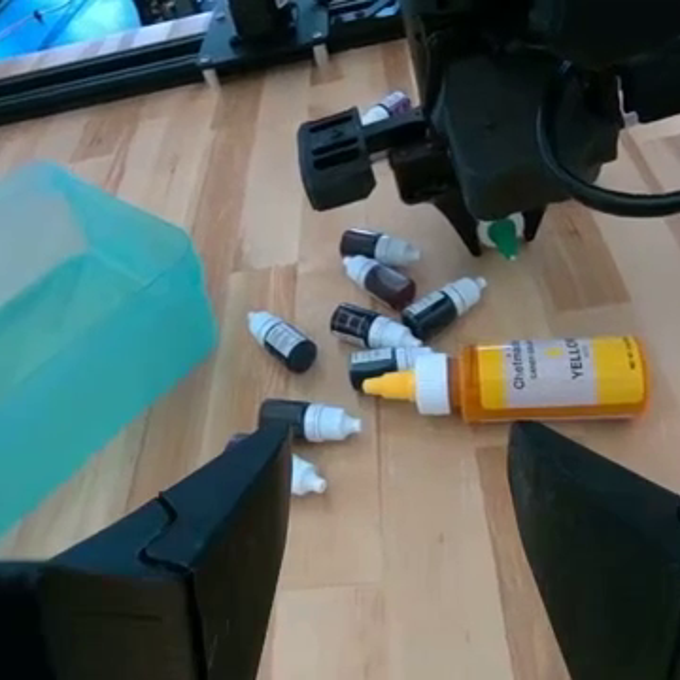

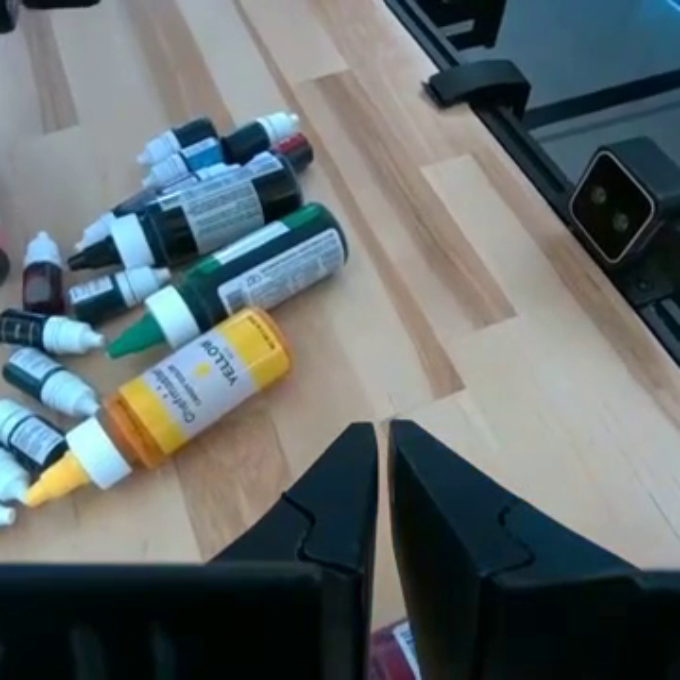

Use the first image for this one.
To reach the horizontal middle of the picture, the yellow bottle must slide left.
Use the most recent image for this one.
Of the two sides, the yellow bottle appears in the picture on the left.
